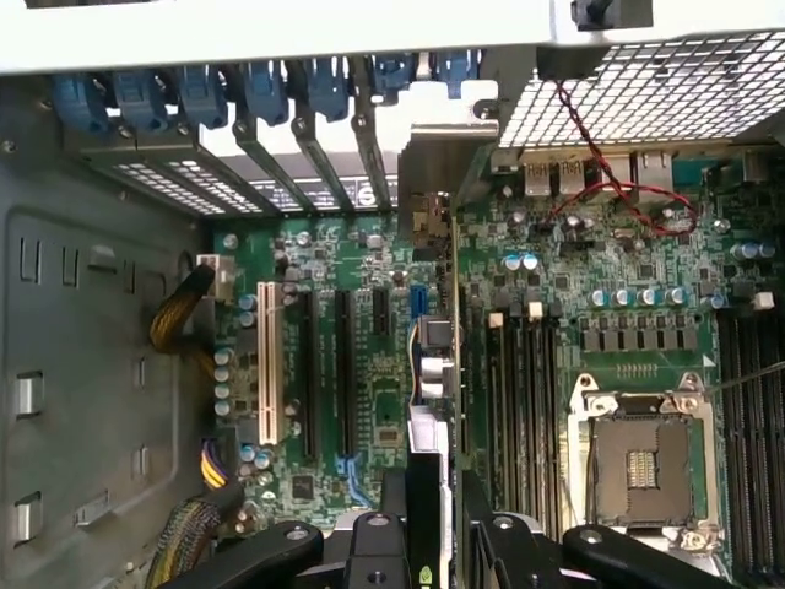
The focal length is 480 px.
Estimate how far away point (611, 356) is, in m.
0.260
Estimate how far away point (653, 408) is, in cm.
25.5
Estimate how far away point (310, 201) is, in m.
0.248
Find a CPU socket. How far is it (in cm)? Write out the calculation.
Location: (638, 461)
Opposite edges: (567, 463), (714, 461)
Span in the image = √((714 − 567)² + (463 − 461)²) = 147 px
Physical span ≈ 7.8 cm
Distance = focal length × physical span / span in the image = 480 × 7.8 / 147 = 25.5 cm
